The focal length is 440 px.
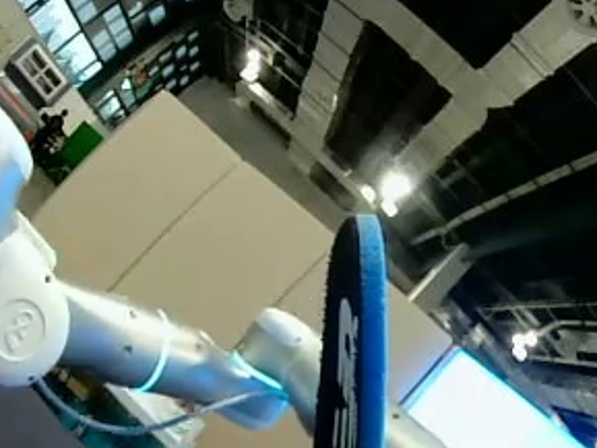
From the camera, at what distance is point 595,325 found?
511.8cm

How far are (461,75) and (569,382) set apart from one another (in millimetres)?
5406

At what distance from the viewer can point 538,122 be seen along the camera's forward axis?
4338 mm

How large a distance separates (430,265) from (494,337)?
180.1cm

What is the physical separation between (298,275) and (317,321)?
25.7 cm

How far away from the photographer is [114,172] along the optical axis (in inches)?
97.22

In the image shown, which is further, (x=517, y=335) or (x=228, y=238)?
(x=517, y=335)

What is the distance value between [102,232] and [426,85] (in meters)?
4.346

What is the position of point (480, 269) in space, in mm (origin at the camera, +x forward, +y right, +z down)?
(6603, 2912, 654)

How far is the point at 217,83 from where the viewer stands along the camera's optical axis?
8640 mm

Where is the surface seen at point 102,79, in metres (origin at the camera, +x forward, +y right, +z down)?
(7.411, -3.713, -2.920)

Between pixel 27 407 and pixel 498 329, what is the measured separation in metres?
7.589

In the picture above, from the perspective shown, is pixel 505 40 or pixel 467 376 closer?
pixel 467 376

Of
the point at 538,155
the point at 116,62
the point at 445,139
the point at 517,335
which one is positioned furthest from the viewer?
the point at 116,62

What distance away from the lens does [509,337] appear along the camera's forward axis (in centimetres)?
686.7

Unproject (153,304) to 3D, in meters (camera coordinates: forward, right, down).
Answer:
(2.202, -0.771, 0.386)

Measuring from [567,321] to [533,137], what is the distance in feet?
9.869

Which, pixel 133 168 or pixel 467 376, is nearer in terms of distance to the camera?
pixel 467 376

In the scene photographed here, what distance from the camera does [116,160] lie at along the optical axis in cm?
249.6

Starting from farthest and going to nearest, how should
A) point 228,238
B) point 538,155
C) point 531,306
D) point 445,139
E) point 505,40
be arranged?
point 531,306 → point 445,139 → point 538,155 → point 505,40 → point 228,238

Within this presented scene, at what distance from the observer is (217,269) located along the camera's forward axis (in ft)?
7.472

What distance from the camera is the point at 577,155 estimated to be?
4116 mm

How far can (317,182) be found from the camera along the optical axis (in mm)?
8093
